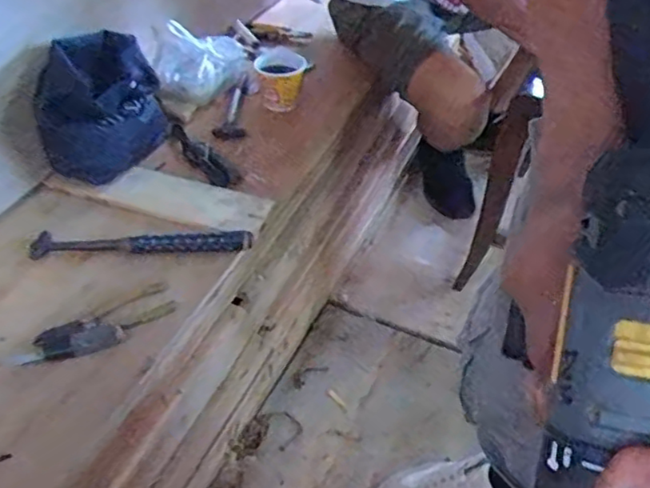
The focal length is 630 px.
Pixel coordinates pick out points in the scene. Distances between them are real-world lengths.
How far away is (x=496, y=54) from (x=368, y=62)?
3.058 feet

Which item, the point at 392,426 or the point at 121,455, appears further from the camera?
the point at 392,426

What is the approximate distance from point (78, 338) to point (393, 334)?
0.604 meters

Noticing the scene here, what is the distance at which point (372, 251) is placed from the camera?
4.431ft

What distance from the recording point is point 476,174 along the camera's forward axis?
5.102 feet

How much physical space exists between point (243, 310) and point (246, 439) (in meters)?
0.225

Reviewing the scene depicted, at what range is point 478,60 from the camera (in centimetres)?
197.2

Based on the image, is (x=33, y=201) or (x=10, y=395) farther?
(x=33, y=201)

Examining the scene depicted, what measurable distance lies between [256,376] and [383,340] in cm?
29.3

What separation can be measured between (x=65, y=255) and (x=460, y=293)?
2.415ft

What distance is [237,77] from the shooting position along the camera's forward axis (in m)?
1.252

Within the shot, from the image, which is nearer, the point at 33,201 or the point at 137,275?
the point at 137,275

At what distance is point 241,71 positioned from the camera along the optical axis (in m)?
1.261

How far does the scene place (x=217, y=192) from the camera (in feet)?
3.192

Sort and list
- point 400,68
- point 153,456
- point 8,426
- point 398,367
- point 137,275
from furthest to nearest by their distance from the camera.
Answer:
point 400,68
point 398,367
point 137,275
point 153,456
point 8,426

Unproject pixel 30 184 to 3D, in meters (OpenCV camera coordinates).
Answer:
(-0.475, -0.096, 1.013)

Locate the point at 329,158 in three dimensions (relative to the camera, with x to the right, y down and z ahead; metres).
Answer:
(0.009, -0.159, 1.172)

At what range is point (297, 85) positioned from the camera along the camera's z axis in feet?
3.907

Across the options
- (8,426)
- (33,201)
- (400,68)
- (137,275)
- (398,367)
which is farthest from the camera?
(400,68)

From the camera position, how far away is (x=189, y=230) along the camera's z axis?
35.04 inches

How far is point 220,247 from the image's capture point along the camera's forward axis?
0.871 metres

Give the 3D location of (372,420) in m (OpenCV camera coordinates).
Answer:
(0.080, 0.295, 1.049)

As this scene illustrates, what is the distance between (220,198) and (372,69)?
1.578ft
